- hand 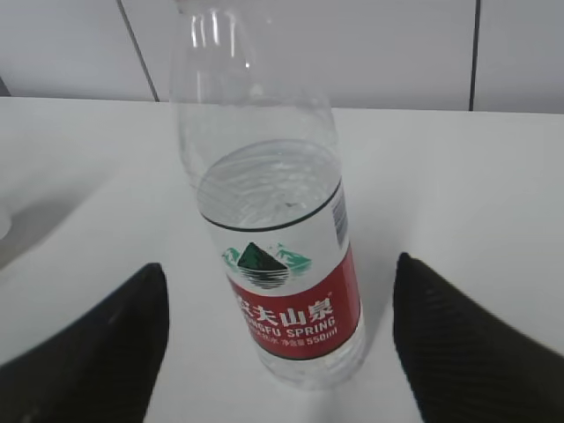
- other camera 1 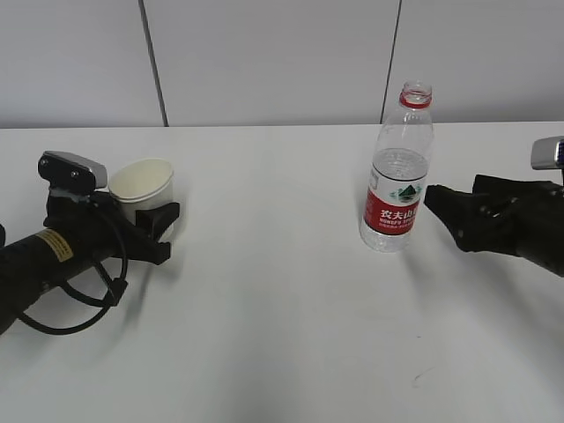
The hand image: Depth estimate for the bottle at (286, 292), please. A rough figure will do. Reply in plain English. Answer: 7 in, roughly.
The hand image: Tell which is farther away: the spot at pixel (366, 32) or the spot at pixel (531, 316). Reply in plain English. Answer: Probably the spot at pixel (366, 32).
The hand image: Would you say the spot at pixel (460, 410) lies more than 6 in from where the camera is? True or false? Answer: false
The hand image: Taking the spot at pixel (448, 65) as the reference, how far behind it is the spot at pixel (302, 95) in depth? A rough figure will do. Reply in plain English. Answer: My estimate is 4 in.
